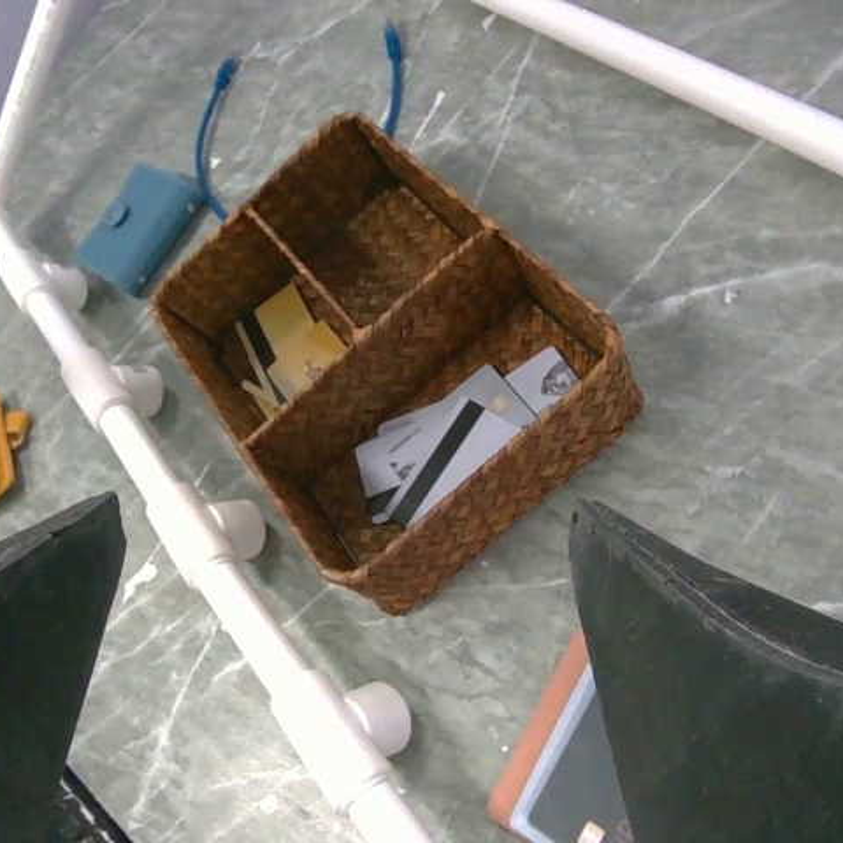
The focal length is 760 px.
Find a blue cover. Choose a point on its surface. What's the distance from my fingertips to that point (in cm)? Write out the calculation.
Where the fingertips would meet: pixel (342, 513), depth: about 14.9 cm
Blue cover: pixel (143, 223), depth: about 62.5 cm
Ahead = object depth - fingertip depth = 62.5 - 14.9 = 47.6 cm
Right of the fingertips: about -18.2 cm
Down from the fingertips: about -17.8 cm
Total distance = sqrt(ahead^2 + right^2 + down^2) = sqrt(47.6^2 + (-18.2)^2 + (-17.8)^2) = 54.0 cm
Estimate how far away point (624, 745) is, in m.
0.12
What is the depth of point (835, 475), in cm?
37.3
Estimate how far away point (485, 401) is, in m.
0.46
